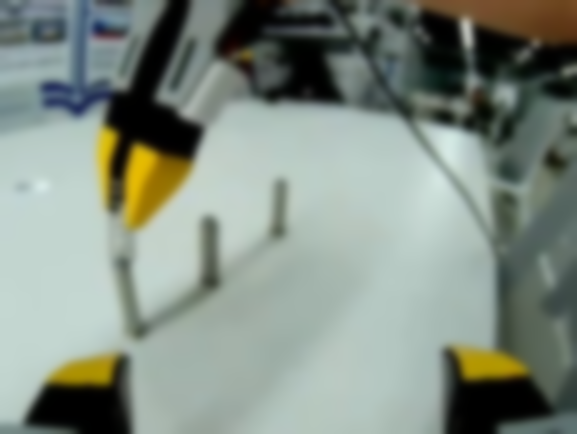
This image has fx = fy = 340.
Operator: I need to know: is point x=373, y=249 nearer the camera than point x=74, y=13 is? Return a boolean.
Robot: True
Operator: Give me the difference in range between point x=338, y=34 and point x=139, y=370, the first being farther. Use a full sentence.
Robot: Point x=338, y=34 is farther from the camera than point x=139, y=370 by 196.0 cm.
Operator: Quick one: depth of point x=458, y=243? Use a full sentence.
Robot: The depth of point x=458, y=243 is 36.7 cm.
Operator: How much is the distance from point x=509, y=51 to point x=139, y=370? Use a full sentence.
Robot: The distance from point x=509, y=51 to point x=139, y=370 is 560.9 cm.
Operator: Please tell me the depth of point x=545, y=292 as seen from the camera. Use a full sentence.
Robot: In this image, the depth of point x=545, y=292 is roughly 22.6 cm.
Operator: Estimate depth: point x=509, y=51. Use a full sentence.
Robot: The camera's distance to point x=509, y=51 comes out to 383.3 cm.
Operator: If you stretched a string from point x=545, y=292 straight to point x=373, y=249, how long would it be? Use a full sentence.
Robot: Point x=373, y=249 lies at a distance from point x=545, y=292 of about 18.1 cm.
